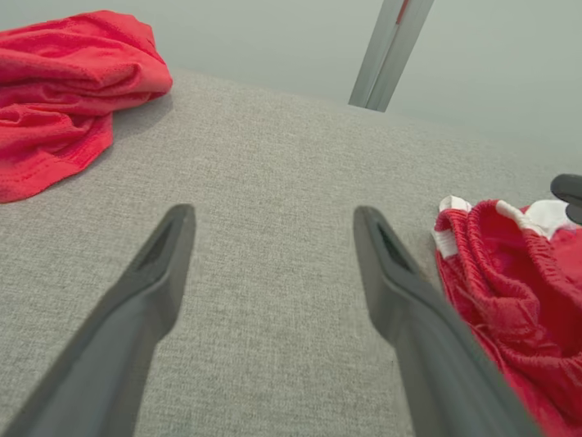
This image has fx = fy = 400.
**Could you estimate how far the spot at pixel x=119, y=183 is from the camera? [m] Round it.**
Somewhere near 0.24 metres.

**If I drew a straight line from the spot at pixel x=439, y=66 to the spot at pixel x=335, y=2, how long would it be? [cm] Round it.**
That's roughly 22 centimetres.

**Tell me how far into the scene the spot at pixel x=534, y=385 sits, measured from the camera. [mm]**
The depth is 188 millimetres.

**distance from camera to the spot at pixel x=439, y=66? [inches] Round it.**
Looks like 28 inches.

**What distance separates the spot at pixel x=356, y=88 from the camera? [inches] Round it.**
29 inches.

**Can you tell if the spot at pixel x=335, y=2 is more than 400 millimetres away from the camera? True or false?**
True

